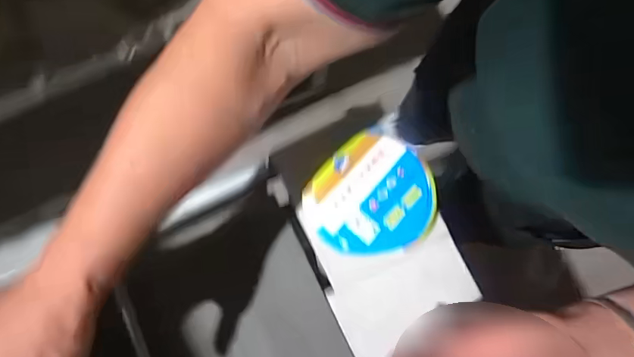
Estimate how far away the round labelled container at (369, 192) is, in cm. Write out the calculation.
Edges: (302, 191), (436, 192)
True size ~ 13.6 cm
Size in the image = sqrt((436 - 302)**2 + (192 - 191)**2) = 134 px
Focal length ~ 440 px
Depth = focal length * true size / size in the image = 440 * 13.6 / 134 = 44.7 cm
